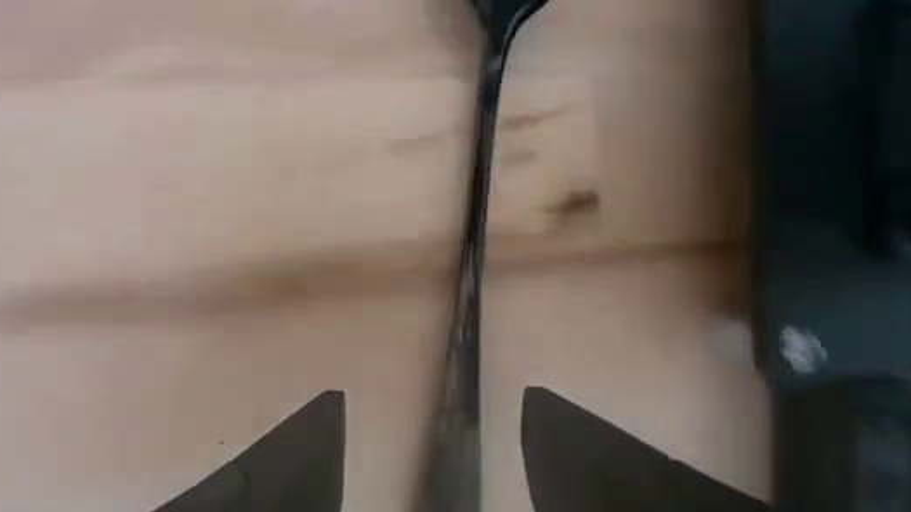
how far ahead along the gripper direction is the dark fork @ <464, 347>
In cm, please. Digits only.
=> 3.8
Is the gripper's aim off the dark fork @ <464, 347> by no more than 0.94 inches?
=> Yes
